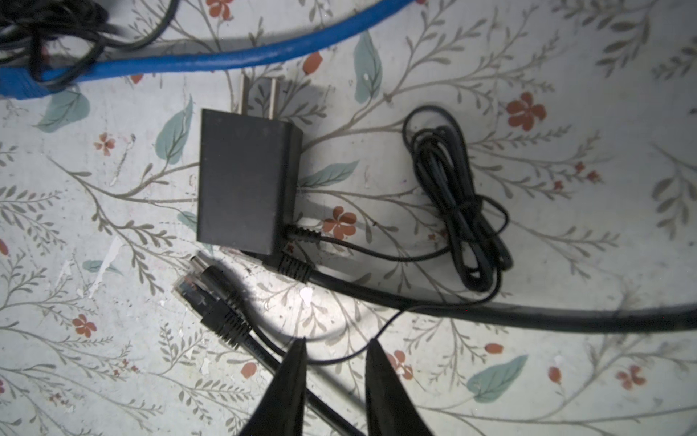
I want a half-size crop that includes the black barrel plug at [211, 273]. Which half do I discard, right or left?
right

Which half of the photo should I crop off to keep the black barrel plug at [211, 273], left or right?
right

